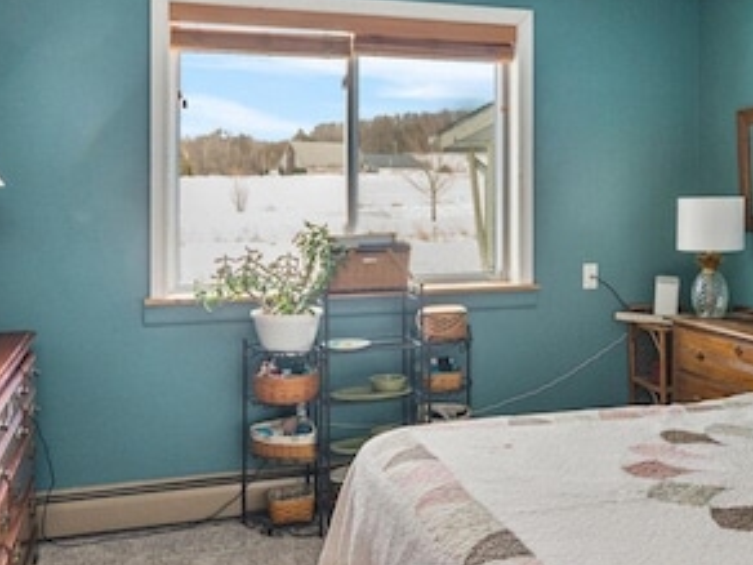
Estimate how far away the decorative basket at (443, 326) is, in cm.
386.5
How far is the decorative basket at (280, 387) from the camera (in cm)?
352.7
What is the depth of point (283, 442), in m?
3.507
